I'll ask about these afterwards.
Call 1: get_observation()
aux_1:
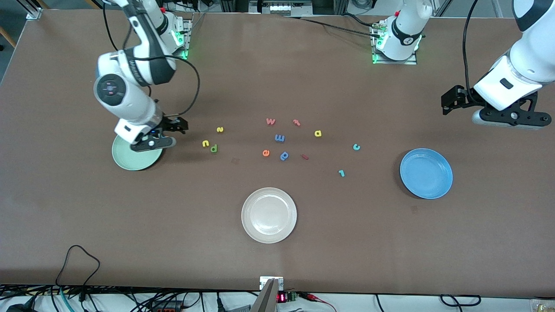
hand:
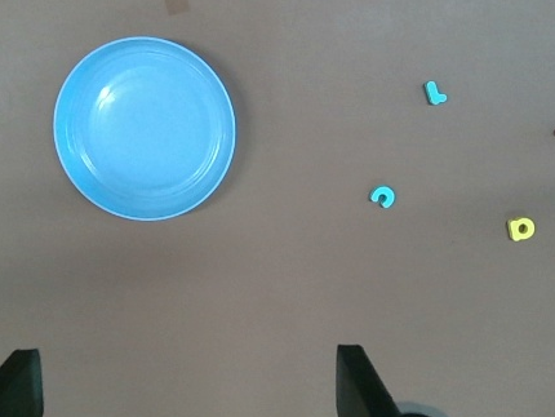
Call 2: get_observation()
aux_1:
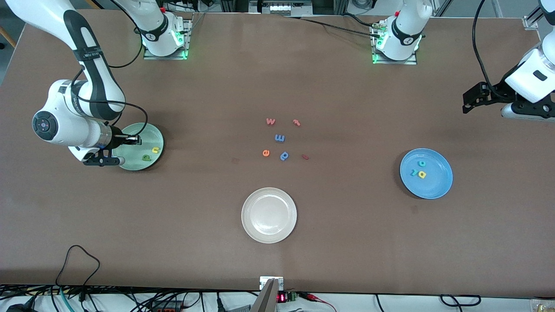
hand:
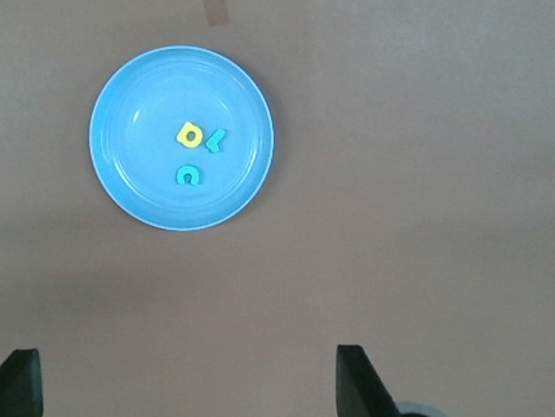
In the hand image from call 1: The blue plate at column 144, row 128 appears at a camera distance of 556 millimeters.
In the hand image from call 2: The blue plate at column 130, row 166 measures 198 millimeters across.
